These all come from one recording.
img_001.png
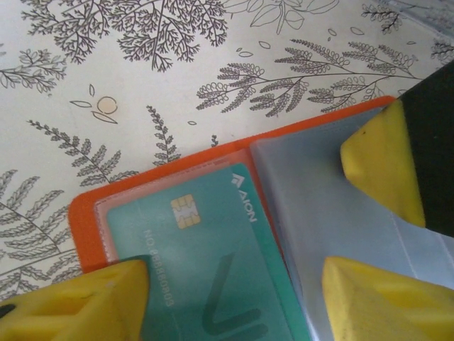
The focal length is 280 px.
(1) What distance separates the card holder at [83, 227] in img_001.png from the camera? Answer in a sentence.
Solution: The camera depth at the card holder at [83, 227] in img_001.png is 9.9 cm.
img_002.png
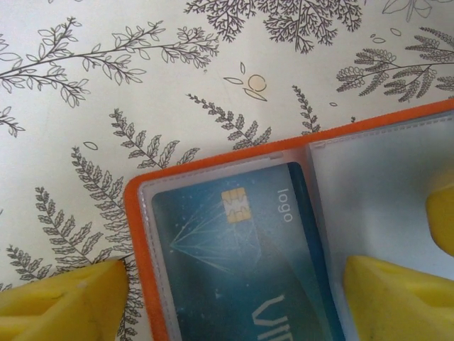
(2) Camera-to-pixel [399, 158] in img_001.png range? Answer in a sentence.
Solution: The depth of pixel [399, 158] in img_001.png is 7.4 cm.
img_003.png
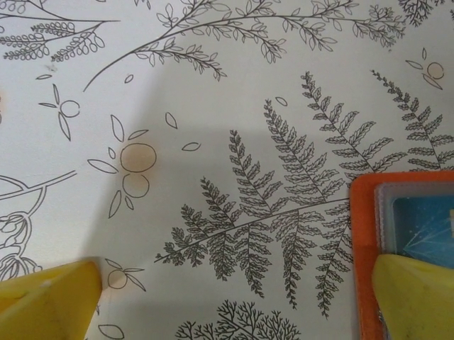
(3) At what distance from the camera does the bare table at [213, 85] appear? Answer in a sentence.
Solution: The camera is separated from the bare table at [213, 85] by 10.5 cm.
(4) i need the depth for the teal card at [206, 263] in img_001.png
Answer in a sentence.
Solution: The teal card at [206, 263] in img_001.png lies at roughly 9.8 cm from the camera.
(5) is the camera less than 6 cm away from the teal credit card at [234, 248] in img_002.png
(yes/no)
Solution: no
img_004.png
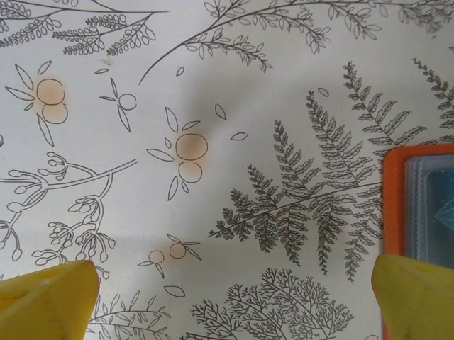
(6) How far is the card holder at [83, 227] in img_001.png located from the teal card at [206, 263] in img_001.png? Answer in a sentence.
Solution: In the real scene, the card holder at [83, 227] in img_001.png and the teal card at [206, 263] in img_001.png are separated by 4.6 cm, point to point.
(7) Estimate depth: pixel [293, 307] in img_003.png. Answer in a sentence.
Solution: From where the picture was taken, pixel [293, 307] in img_003.png is about 10.1 cm away.
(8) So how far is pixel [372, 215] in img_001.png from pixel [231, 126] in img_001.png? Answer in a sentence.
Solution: The distance of pixel [372, 215] in img_001.png from pixel [231, 126] in img_001.png is about 6.9 cm.
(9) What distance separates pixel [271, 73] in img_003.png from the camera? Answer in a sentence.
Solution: The camera sees pixel [271, 73] in img_003.png at a depth of 10.8 cm.
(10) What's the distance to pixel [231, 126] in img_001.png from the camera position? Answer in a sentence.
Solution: Pixel [231, 126] in img_001.png sits 11.4 cm from the camera.
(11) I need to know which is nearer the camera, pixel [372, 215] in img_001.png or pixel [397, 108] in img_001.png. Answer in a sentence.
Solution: Out of pixel [372, 215] in img_001.png and pixel [397, 108] in img_001.png, closest to the camera is pixel [397, 108] in img_001.png.
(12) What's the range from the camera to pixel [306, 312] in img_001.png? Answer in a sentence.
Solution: Pixel [306, 312] in img_001.png is at a depth of 10.2 cm.
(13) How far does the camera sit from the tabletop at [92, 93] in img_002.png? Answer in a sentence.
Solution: The depth of the tabletop at [92, 93] in img_002.png is 10.3 cm.
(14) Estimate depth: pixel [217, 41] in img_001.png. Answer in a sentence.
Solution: The camera sees pixel [217, 41] in img_001.png at a depth of 12.0 cm.
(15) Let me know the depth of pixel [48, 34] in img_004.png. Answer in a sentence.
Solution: The distance between the lens and pixel [48, 34] in img_004.png is 10.4 cm.
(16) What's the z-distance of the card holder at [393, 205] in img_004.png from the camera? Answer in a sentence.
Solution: The camera depth at the card holder at [393, 205] in img_004.png is 11.7 cm.
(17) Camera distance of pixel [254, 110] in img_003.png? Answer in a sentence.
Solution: The range from the camera to pixel [254, 110] in img_003.png is 10.6 cm.
